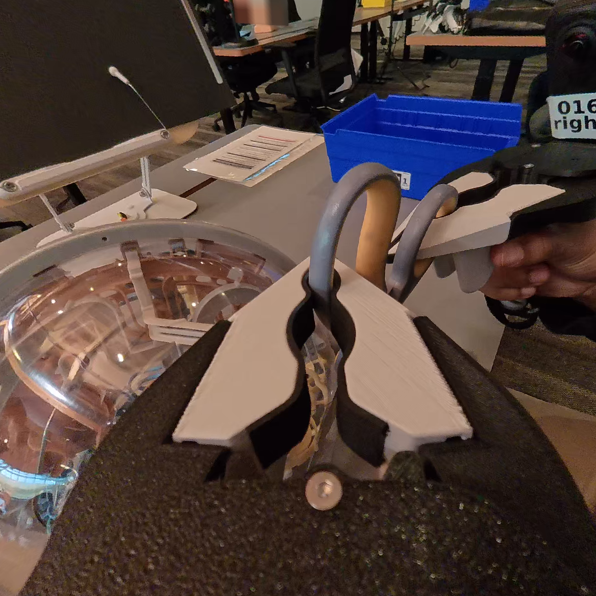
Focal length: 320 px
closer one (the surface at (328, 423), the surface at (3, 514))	The surface at (3, 514).
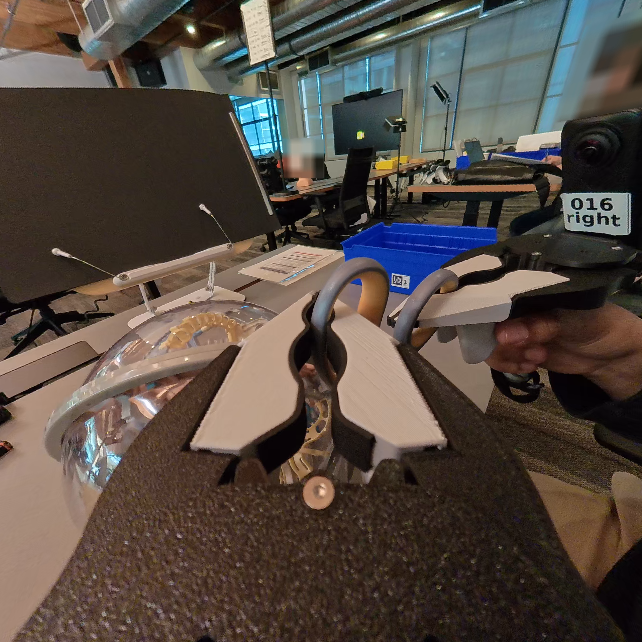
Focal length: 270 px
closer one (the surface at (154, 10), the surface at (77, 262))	The surface at (77, 262).
